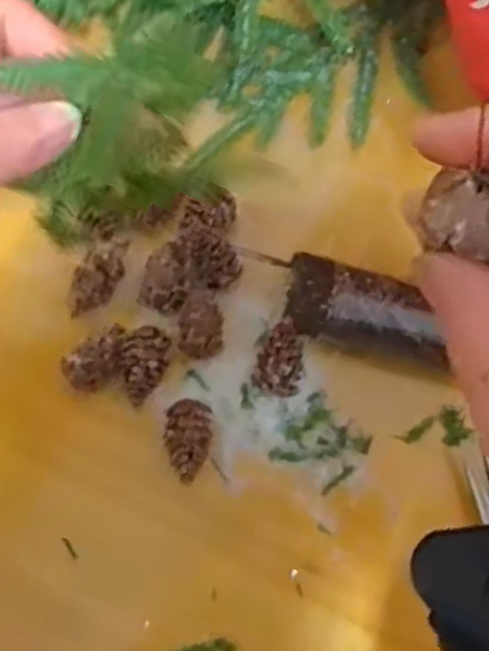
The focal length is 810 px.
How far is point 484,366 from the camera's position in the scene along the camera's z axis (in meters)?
0.16

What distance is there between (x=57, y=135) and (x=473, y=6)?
152mm

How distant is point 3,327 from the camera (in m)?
0.39

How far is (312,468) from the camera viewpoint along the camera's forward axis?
1.247ft

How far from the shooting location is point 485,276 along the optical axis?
163 millimetres

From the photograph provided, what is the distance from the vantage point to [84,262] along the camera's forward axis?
1.266 ft

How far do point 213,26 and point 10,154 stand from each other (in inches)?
9.72

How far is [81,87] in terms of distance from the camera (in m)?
0.22

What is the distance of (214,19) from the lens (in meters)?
0.43

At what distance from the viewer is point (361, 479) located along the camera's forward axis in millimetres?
378

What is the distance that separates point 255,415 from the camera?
38.3 centimetres

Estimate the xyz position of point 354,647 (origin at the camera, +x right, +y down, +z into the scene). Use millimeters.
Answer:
(49, 143, 362)

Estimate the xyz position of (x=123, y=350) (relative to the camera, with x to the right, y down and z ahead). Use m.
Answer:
(-0.056, 0.011, 0.373)

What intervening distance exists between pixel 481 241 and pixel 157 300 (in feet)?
0.76

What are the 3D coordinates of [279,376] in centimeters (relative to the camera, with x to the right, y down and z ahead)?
(1.5, 2.3, 36.8)

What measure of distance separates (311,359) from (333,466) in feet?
0.17
